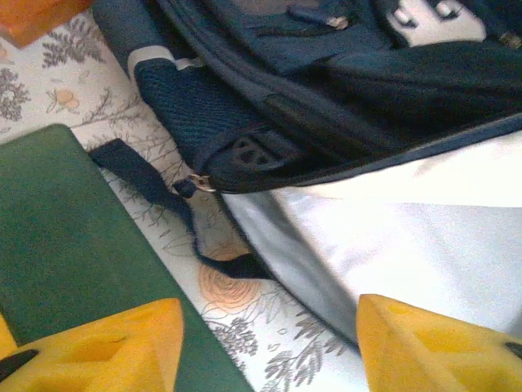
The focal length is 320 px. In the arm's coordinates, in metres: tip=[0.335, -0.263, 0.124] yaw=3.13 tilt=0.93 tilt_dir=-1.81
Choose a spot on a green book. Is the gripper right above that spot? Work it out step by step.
Green book: pixel (65, 261)
Where the gripper would land: (220, 330)
Error right in the image ~ -0.082 m
Error up in the image ~ 0.031 m
Image right, in the arm's axes = (cos(yaw), sin(yaw)) = (cos(3.13), sin(3.13)) = (-1.000, 0.012)
Image up, in the arm's axes = (-sin(yaw), cos(yaw)) = (-0.012, -1.000)
Move = error right * image right + error up * image up = -0.082 * (-1.000, 0.012) + 0.031 * (-0.012, -1.000) = (0.082, -0.032) m
Goal = tip + move = (0.335, -0.263) + (0.082, -0.032) = (0.417, -0.295) m
Distance to move = sqrt(0.082**2 + (-0.032)**2) = 0.088 m
Lined up (within 0.02 m)? 0.088 >= 0.02, so no
